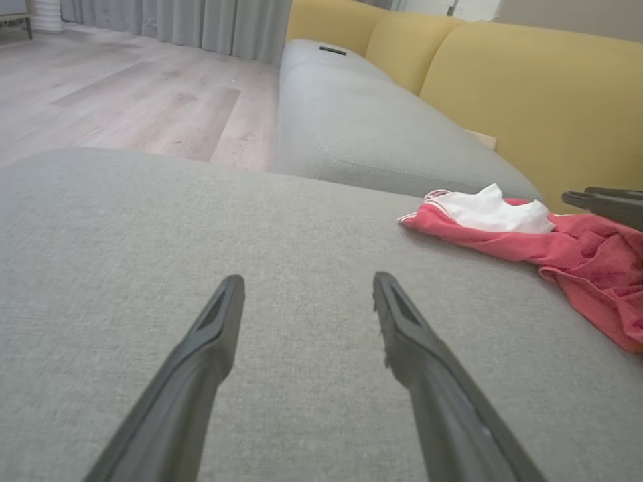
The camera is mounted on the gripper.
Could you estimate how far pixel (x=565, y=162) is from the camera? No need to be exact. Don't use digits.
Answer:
Seven hundred eighty-one millimetres.
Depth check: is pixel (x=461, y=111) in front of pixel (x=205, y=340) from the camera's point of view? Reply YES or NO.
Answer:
NO.
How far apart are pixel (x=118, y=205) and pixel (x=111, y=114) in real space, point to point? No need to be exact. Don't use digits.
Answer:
One thousand four hundred forty-four millimetres.
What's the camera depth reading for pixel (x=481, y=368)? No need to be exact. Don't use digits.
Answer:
Two hundred eighteen millimetres.
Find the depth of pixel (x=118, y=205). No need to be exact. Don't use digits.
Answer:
Two hundred seventy-nine millimetres.
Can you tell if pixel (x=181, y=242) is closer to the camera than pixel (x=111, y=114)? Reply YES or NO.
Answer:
YES.
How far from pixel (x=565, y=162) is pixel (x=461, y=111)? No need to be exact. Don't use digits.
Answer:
Five hundred forty-two millimetres.
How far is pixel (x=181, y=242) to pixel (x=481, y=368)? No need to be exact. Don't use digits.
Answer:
Two hundred thirty-six millimetres.
